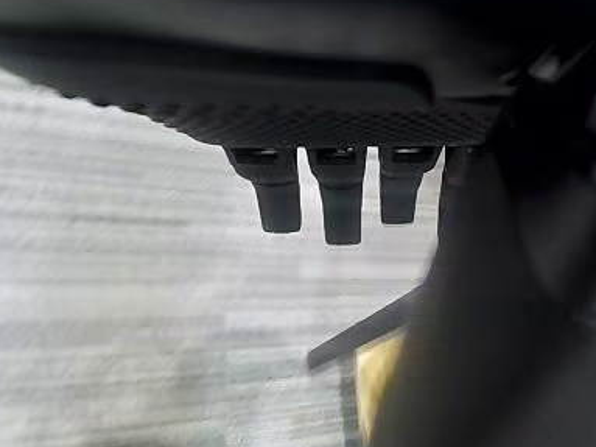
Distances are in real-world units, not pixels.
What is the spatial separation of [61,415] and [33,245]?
0.644ft

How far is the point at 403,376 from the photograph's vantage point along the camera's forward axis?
0.239 feet

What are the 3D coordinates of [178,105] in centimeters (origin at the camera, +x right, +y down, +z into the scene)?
(-1.8, -1.8, 7.4)

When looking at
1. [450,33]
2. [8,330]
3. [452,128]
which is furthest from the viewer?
[8,330]

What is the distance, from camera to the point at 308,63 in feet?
0.190

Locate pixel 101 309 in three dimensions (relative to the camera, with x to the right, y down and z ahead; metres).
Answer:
(-0.230, 0.101, 0.631)

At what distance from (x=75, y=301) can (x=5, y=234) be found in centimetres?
11.0

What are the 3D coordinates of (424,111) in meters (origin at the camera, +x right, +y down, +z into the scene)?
(0.018, -0.017, 0.067)

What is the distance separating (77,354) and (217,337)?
15.3 centimetres

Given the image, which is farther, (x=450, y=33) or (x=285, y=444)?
(x=285, y=444)

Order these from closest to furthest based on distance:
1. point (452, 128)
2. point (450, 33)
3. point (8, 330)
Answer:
point (450, 33), point (452, 128), point (8, 330)

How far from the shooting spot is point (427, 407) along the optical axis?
66 mm

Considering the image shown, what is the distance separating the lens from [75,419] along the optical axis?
0.599 m

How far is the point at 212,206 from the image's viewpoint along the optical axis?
683 millimetres

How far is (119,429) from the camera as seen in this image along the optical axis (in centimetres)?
60.5

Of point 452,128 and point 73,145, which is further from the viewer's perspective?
point 73,145

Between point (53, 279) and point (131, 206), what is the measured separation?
11.8 cm

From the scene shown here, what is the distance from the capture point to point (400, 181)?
0.435 ft

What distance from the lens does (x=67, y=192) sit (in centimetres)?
64.6

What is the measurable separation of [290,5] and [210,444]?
2.115 feet

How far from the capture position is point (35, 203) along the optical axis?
0.635 m

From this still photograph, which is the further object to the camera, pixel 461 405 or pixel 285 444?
pixel 285 444

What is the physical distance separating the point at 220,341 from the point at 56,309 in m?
0.189
